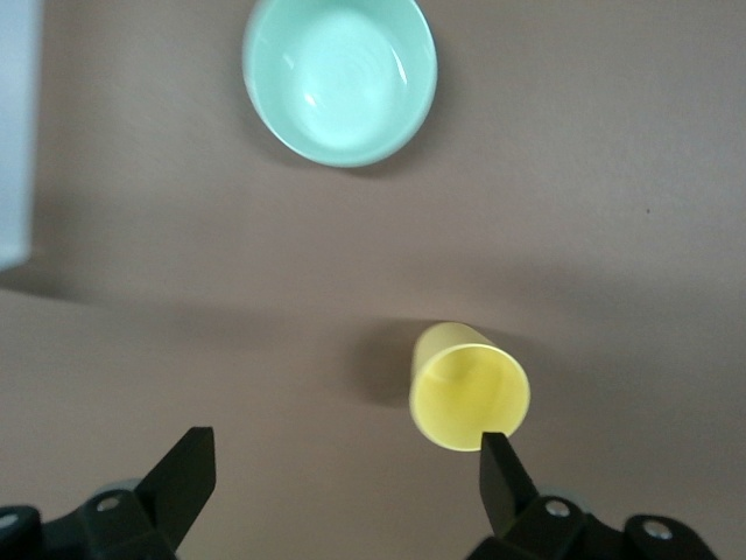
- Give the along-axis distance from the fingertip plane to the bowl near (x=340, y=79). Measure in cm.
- 17.8 centimeters from the fingertips.
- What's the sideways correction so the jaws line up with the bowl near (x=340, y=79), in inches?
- 0.6 inches to the left, more or less.
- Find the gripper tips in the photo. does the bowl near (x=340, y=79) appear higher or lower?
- In the photo, the bowl near (x=340, y=79) appears higher than the gripper tips.
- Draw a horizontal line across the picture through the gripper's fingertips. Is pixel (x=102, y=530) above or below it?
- Pixel (x=102, y=530) appears below the gripper's fingertips in the picture.
